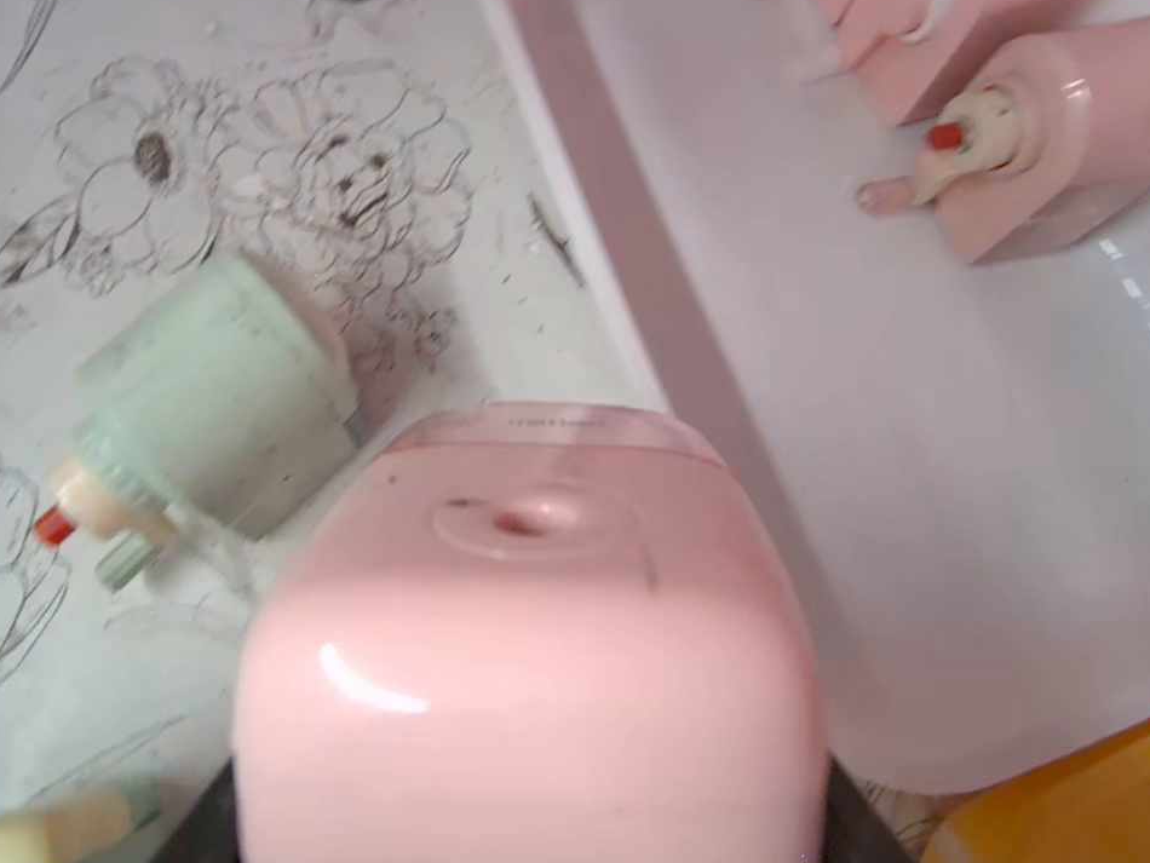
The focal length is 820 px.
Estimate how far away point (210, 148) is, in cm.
34.7
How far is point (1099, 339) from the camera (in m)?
0.34
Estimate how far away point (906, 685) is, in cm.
28.6
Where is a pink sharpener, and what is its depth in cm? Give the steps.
Pixel: (518, 719)
Opposite edges: (234, 734), (823, 734)
Span in the image = 823 - 234 = 589 px
Actual span: about 5.0 cm
Distance = focal length * actual span / span in the image = 820 * 5.0 / 589 = 7.0 cm
